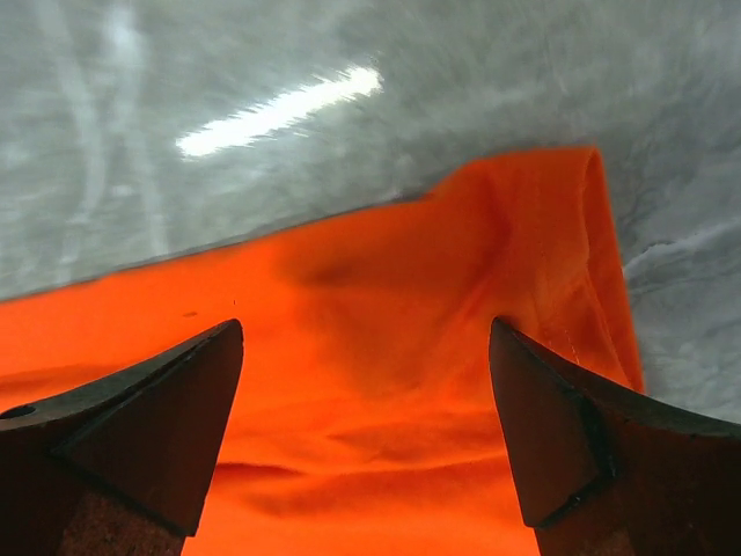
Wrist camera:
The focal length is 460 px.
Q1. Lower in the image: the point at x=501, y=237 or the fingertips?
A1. the fingertips

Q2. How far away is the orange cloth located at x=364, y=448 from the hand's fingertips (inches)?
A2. 2.7

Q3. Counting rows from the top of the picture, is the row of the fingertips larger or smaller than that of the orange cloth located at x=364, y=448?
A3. smaller

